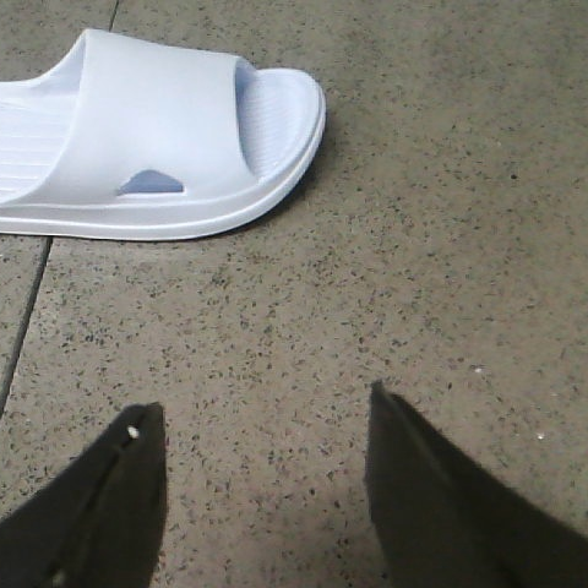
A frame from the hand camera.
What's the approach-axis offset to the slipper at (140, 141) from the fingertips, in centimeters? approximately 18.0 centimeters
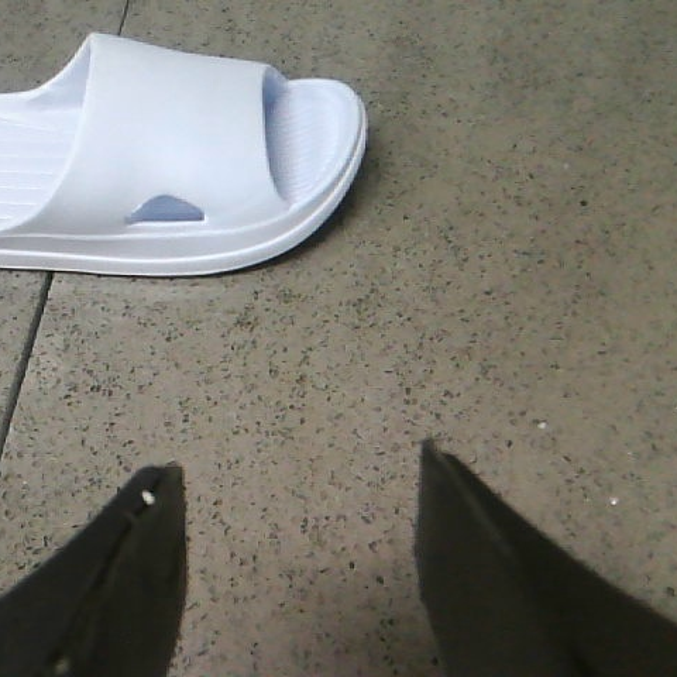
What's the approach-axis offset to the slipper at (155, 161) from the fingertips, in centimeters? approximately 18.0 centimeters
